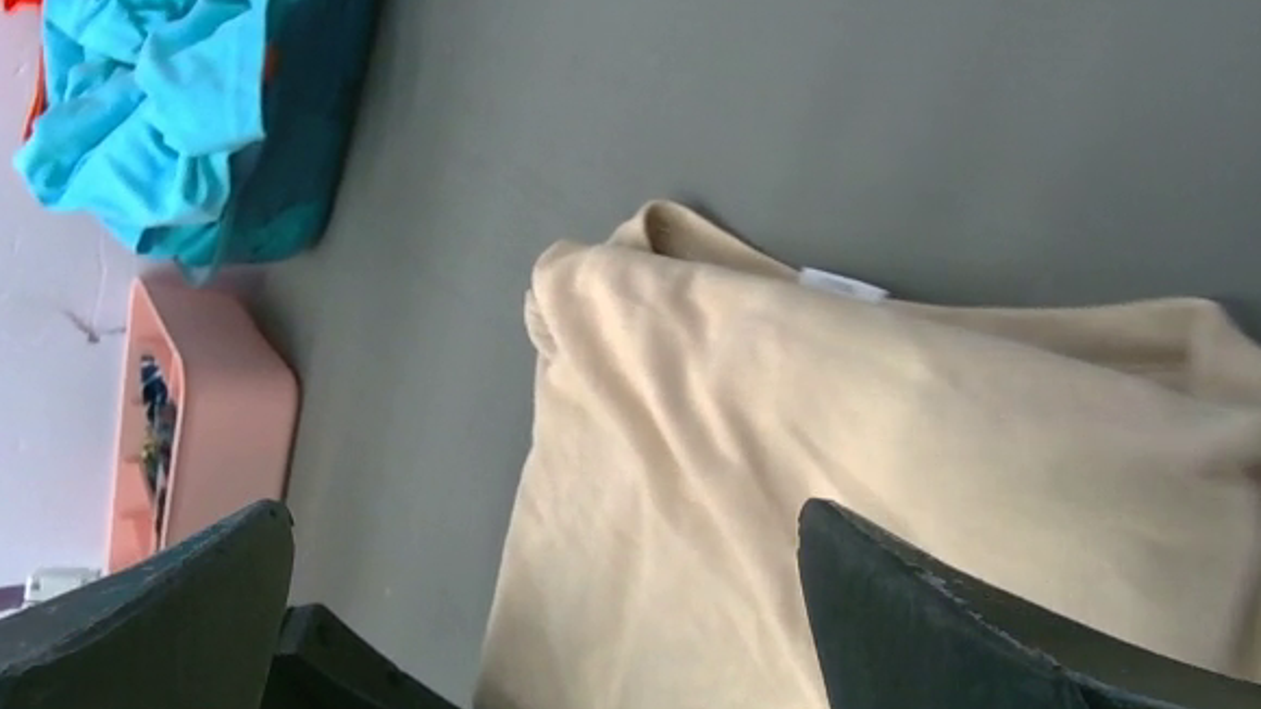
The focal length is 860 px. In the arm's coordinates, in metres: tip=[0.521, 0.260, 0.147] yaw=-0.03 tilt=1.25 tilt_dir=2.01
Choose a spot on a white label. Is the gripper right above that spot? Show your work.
White label: pixel (849, 283)
Spot straight below the gripper: (922, 518)
Gap right in the image ≈ -0.016 m
Gap up in the image ≈ 0.066 m
Image right, in the arm's axes = (cos(yaw), sin(yaw)) = (cos(-0.03), sin(-0.03)) = (1.000, -0.030)
Image up, in the arm's axes = (-sin(yaw), cos(yaw)) = (0.030, 1.000)
Move = gap right × image right + gap up × image up = -0.016 × (1.000, -0.030) + 0.066 × (0.030, 1.000) = (-0.014, 0.066) m
New position = tip + move = (0.521, 0.260) + (-0.014, 0.066) = (0.507, 0.326) m
Distance to move = √((-0.014)² + 0.066²) = 0.067 m
Lined up (within 0.02 m)? 0.067 ≥ 0.02, so no
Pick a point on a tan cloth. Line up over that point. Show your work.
Tan cloth: pixel (1066, 453)
Spot straight below the gripper: (922, 518)
Gap right in the image ≈ 0.048 m
Gap up in the image ≈ 0.012 m
Image right, in the arm's axes = (cos(yaw), sin(yaw)) = (cos(-0.03), sin(-0.03)) = (1.000, -0.030)
Image up, in the arm's axes = (-sin(yaw), cos(yaw)) = (0.030, 1.000)
Move = gap right × image right + gap up × image up = 0.048 × (1.000, -0.030) + 0.012 × (0.030, 1.000) = (0.048, 0.011) m
New position = tip + move = (0.521, 0.260) + (0.048, 0.011) = (0.569, 0.271) m
Distance to move = √(0.048² + 0.011²) = 0.049 m
Lined up to begin with (within 0.02 m)? 0.049 ≥ 0.02, so no
